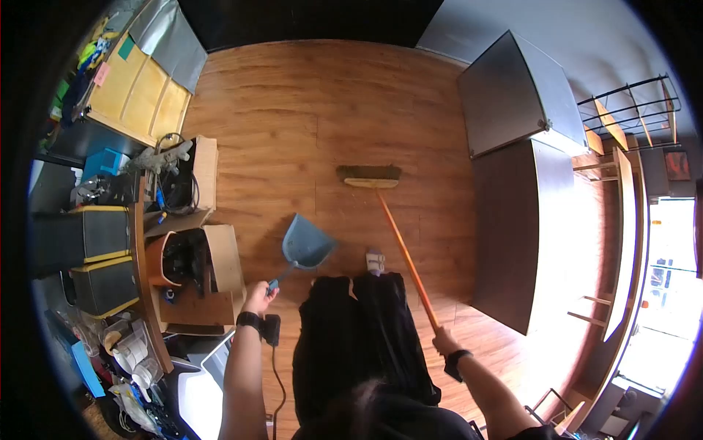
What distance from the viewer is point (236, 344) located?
334 mm

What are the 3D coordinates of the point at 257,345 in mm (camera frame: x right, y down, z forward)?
(-222, 233, 371)

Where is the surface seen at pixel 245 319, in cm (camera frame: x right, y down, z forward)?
(-25.2, 18.6, 39.1)

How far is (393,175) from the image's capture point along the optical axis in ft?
4.16

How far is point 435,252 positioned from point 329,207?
0.67 m

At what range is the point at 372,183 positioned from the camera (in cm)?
121.4

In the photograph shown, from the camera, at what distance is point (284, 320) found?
1183mm

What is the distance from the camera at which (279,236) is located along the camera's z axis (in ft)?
3.86

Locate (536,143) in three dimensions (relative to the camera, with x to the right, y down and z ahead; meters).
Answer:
(0.857, -0.440, 0.844)

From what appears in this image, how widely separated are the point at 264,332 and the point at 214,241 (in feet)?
1.94

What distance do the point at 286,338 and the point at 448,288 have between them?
105.2 centimetres

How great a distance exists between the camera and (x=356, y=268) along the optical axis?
47.85 inches

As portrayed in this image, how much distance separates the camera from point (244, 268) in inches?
45.56

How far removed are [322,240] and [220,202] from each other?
650mm

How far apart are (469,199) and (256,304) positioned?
4.239 feet

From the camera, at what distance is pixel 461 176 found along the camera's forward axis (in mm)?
1292

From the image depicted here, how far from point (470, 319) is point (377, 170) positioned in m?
1.19

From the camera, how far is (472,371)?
35.0 cm
